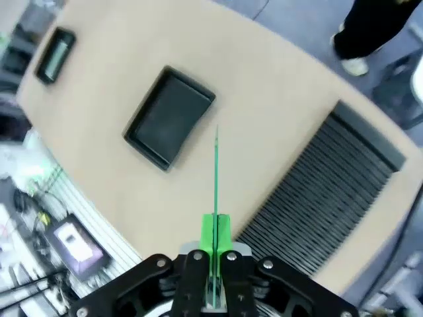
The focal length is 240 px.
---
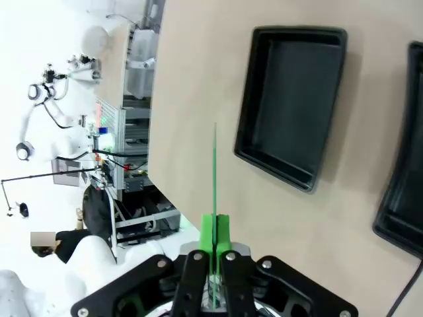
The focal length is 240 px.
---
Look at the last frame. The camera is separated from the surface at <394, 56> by 0.17 m.
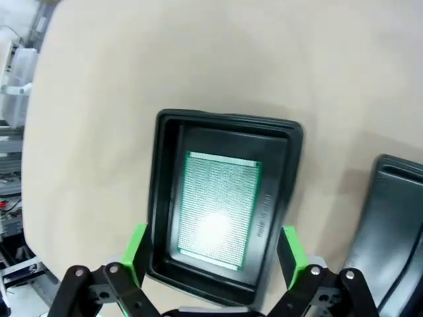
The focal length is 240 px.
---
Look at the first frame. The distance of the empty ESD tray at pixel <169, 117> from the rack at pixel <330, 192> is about 0.37 m.
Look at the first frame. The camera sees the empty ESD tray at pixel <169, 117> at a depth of 0.51 m.
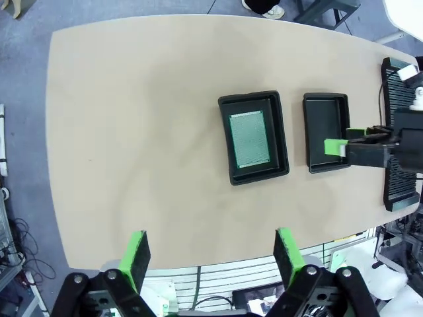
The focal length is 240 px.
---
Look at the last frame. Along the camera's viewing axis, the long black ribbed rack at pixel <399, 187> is 0.60 m out.
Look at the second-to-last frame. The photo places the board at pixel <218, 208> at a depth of 0.24 m.
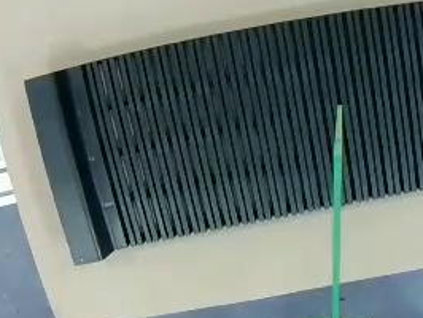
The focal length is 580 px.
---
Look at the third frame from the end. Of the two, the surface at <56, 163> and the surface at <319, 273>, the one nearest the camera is the surface at <319, 273>.
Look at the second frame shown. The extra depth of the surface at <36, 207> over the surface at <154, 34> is 0.71 m.
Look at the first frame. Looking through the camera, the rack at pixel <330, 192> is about 0.41 m away.
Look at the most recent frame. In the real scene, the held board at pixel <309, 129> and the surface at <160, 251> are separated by 0.19 m, point to point.
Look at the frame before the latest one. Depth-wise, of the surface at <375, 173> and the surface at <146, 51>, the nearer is the surface at <146, 51>.
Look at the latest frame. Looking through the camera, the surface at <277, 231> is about 0.56 m away.
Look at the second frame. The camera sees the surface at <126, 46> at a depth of 1.27 m.
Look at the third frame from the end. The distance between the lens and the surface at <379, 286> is 0.18 m.
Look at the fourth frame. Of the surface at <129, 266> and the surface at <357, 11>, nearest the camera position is the surface at <129, 266>.
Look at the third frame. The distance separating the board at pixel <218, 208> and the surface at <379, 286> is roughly 0.20 m.
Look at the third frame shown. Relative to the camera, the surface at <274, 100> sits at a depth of 0.21 m.
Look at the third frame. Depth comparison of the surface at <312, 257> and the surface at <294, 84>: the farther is the surface at <294, 84>.
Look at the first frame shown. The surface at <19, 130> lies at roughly 1.97 m from the camera.
